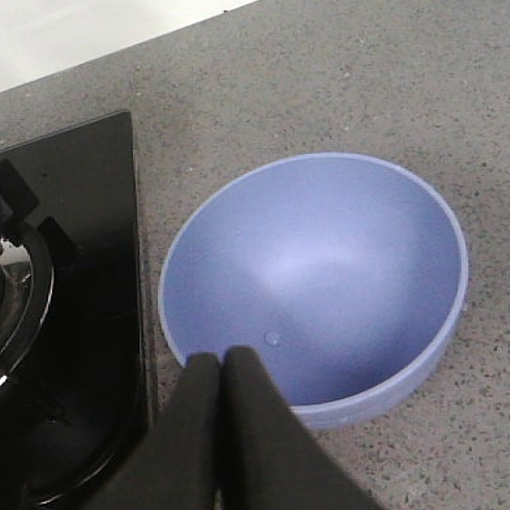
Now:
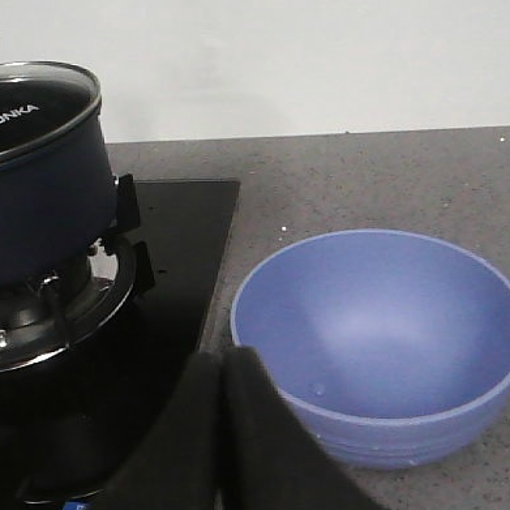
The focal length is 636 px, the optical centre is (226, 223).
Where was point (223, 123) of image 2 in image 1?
[89, 41]
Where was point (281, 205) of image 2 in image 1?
[180, 127]
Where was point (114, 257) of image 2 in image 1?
[22, 248]
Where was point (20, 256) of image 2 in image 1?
out of view
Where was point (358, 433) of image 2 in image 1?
[323, 416]
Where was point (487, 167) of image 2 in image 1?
[378, 13]
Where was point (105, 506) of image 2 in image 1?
on the gripper
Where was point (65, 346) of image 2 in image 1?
[4, 376]
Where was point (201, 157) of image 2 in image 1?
[79, 90]
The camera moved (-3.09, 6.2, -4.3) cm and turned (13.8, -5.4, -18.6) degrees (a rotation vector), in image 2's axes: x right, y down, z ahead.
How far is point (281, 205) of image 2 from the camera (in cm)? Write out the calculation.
Same point in image 1: (180, 127)
Lens distortion: small
With the camera's turn undone = (180, 127) rotated by (-13.8, 5.4, 18.6) degrees = (247, 279)
Parallax in y = 279 - 205 = 74 px
Pixels from centre = 279 - 223 = 56 px
Depth = (focal length · move down - pixels from centre · move ahead) / parallax = (636 · 6.2 - 56 · (-4.3)) / 74 = (3943.2 - (-240.8)) / 74 = 4184 / 74 = 56.5 cm
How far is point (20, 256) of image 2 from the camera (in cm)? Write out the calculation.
Same point in image 1: out of view, so can't triangulate
Depth ≈ 38.8 cm
